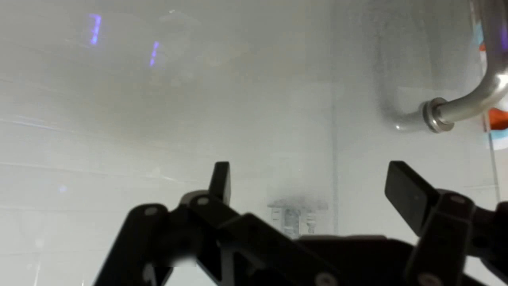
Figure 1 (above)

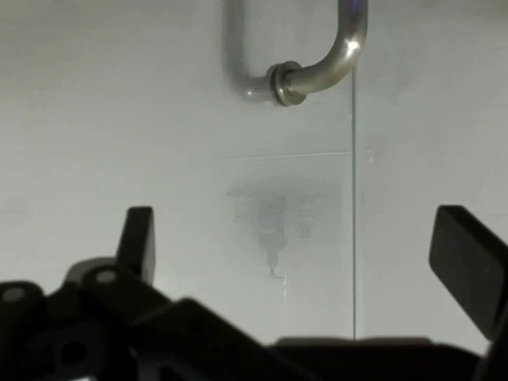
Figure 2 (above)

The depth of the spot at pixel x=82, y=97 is 15 in.
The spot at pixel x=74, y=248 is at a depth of 16 in.
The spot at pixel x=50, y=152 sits 15 in from the camera.
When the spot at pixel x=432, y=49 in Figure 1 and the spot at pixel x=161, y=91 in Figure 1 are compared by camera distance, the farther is the spot at pixel x=432, y=49 in Figure 1.
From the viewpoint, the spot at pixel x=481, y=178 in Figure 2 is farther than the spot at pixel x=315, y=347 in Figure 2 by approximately 20 in.
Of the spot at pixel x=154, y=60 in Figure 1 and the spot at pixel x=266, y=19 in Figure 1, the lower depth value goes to the spot at pixel x=154, y=60 in Figure 1.
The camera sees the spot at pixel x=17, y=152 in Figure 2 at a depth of 14 in.
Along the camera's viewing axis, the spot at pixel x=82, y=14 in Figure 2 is 15 in out.
